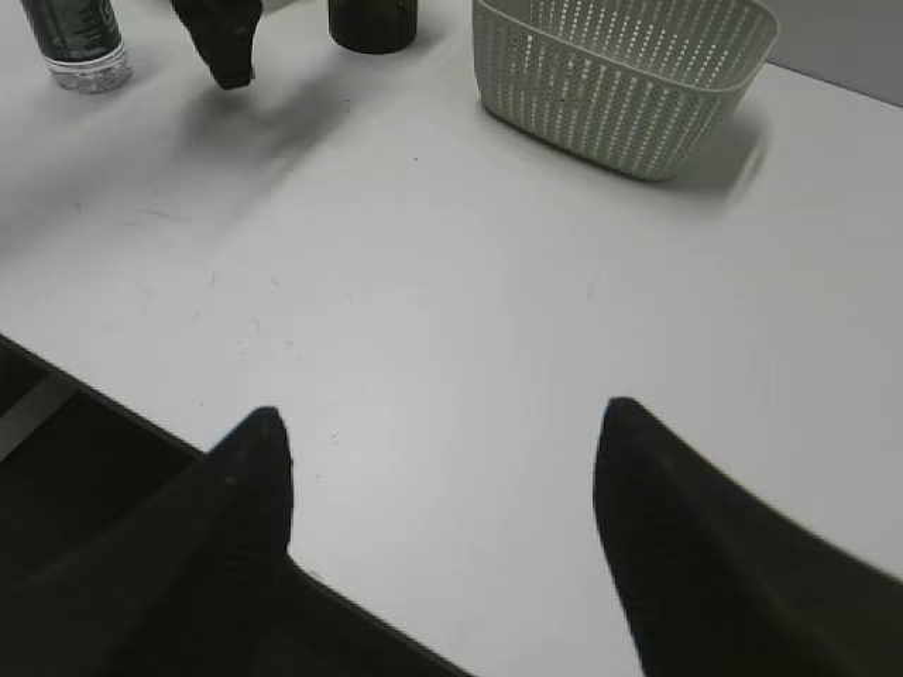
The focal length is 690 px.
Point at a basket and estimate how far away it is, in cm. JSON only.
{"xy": [621, 78], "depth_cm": 45.4}
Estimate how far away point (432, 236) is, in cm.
46.8
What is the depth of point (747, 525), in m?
0.08
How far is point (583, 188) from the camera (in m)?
0.51
